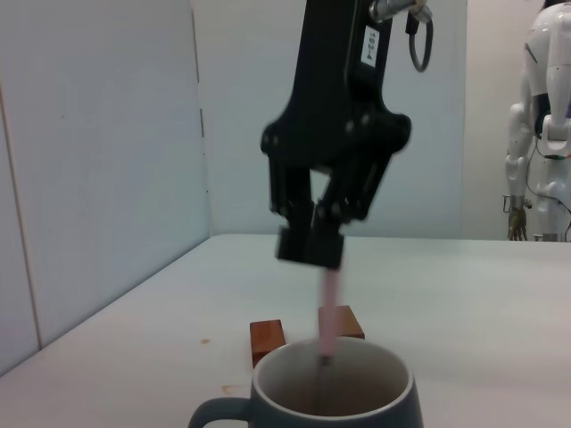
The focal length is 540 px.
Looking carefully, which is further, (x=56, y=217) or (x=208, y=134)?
(x=208, y=134)

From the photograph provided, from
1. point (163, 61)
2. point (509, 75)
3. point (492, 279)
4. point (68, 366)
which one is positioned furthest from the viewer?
point (509, 75)

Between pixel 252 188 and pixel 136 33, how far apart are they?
348 millimetres

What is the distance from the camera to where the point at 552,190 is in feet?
8.369

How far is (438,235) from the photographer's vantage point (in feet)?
3.056

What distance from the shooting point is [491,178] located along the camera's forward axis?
2.945m

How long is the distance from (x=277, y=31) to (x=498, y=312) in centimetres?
59.1

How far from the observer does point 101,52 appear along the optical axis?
69.1 cm

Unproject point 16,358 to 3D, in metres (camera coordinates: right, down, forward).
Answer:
(-0.262, 0.142, 0.546)

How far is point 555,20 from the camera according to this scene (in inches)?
90.50

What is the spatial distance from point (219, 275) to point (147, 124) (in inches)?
9.69

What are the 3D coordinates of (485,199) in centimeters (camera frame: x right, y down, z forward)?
(112.1, -9.3, 297.7)

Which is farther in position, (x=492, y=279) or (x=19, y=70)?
(x=492, y=279)

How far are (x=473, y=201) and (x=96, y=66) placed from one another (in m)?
2.653

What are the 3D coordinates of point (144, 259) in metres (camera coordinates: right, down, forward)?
(-0.195, 0.062, 0.789)

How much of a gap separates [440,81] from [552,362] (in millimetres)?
521

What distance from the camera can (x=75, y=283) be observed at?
0.635 m

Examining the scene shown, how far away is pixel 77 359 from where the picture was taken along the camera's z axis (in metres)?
0.553

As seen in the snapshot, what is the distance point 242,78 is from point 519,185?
7.667 feet

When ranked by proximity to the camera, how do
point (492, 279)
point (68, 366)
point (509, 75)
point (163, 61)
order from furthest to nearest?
point (509, 75), point (163, 61), point (492, 279), point (68, 366)

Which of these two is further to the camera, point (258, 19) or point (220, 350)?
point (258, 19)

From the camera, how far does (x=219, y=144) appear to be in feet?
3.310

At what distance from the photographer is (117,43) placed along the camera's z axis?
0.726 metres
